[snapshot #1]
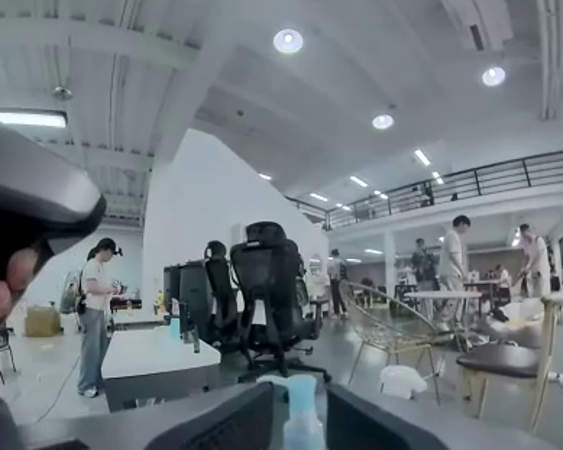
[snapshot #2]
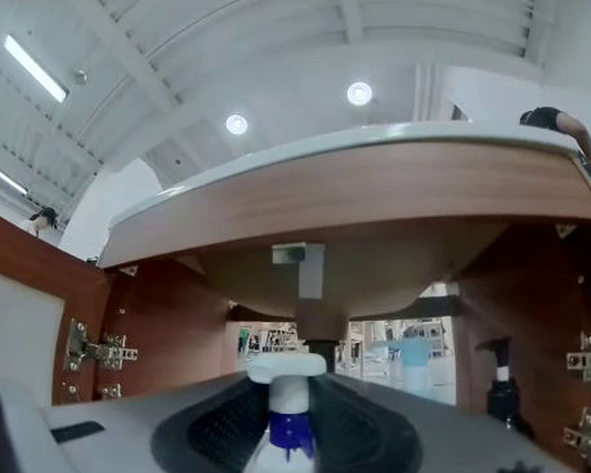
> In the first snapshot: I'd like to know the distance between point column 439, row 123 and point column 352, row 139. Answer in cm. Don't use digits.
Two hundred seventy centimetres
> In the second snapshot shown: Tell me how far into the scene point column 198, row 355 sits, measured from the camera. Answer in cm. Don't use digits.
Thirty-three centimetres
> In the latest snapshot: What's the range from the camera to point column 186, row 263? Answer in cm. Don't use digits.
Thirty-five centimetres
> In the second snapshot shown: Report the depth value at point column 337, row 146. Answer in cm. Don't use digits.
Fourteen centimetres
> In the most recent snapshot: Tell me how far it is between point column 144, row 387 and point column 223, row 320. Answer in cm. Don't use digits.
Twenty-four centimetres
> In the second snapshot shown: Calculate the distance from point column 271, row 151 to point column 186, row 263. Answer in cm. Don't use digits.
Twenty-nine centimetres
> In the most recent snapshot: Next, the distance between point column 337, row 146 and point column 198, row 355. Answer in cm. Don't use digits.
Forty-three centimetres
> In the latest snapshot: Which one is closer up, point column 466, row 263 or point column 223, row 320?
Point column 466, row 263
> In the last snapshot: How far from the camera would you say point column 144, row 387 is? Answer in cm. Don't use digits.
Nineteen centimetres
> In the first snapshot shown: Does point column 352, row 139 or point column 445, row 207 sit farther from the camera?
Point column 352, row 139
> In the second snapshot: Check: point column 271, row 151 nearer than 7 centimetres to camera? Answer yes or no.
No
